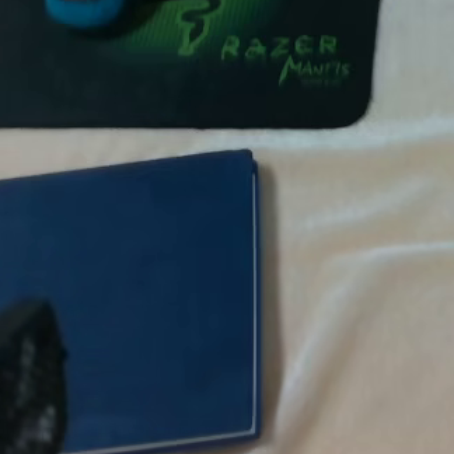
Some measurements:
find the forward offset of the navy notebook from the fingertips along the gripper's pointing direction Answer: About 27.7 centimeters along the axis.
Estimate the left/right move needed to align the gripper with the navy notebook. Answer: 11.1 centimeters left to line up with the navy notebook.
